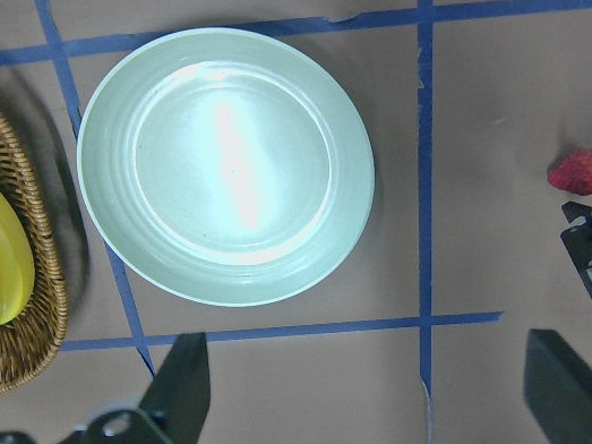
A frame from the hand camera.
Considering only straight-line distance, is the plate at column 226, row 169 within 99 mm of the gripper's fingertips? Nope
For avoiding the strawberry at column 582, row 174, which lateral direction is correct for the gripper? Left
Would a 90 mm forward shift leave the gripper's fingertips short of the strawberry at column 582, row 174? Yep
